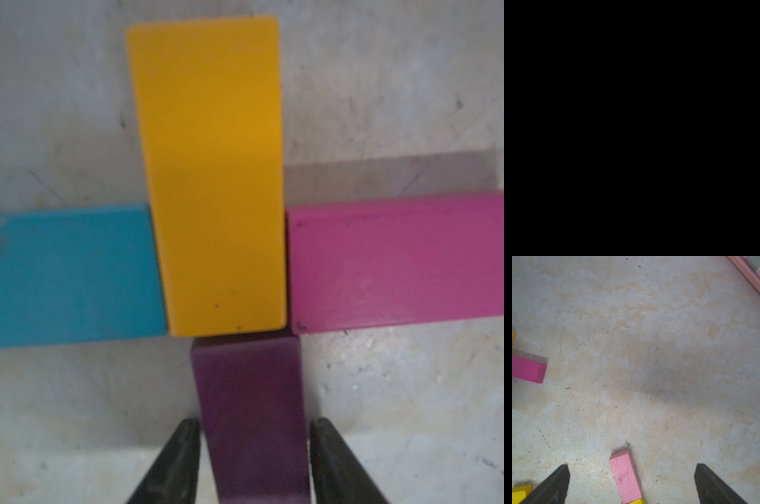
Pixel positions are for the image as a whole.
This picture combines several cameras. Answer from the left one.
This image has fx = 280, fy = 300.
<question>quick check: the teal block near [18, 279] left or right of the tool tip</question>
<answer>Left</answer>
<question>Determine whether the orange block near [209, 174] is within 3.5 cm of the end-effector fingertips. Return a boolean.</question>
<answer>False</answer>
